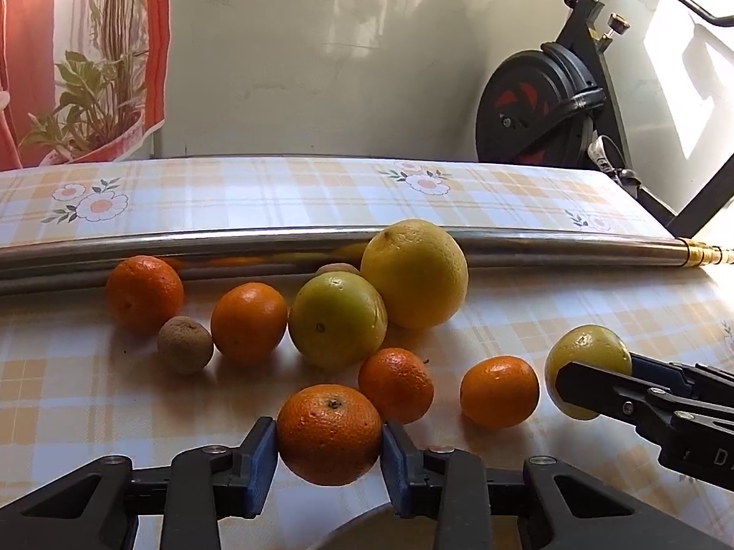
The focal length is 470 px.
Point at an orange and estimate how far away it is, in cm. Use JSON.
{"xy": [329, 430], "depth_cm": 13.4}
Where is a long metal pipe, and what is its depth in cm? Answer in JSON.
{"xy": [264, 251], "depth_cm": 24.9}
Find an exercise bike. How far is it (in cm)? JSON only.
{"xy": [550, 102], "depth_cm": 98.9}
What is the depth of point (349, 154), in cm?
141.3
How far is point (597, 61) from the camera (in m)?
0.84
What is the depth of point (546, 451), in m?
0.21
